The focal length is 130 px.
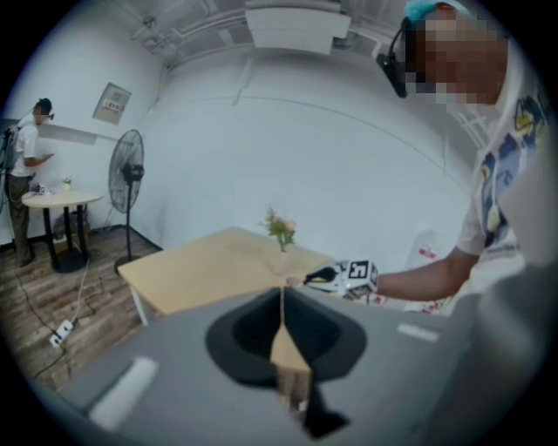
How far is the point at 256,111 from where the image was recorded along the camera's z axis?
1115mm

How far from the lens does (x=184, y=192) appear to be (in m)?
1.33

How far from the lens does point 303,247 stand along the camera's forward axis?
121.0 centimetres

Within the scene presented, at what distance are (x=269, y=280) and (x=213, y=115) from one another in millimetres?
1792

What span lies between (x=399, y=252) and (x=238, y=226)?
171.1cm

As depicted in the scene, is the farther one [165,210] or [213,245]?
[165,210]

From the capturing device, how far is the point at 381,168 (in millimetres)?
1026

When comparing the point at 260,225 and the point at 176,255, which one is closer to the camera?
the point at 176,255

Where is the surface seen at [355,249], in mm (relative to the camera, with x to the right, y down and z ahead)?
(720, 259, 1147)

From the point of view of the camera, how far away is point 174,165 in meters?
1.32

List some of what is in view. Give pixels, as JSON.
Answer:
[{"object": "standing fan", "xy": [127, 175]}]

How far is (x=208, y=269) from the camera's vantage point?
1.664 feet

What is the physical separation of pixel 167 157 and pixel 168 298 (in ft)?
6.24

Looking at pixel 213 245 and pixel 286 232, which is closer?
pixel 286 232

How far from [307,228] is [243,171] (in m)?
0.82

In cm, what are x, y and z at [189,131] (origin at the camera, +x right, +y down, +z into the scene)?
(-112.2, -113.9, 124.2)

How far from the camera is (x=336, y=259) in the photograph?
46.50 inches

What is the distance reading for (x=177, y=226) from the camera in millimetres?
1400
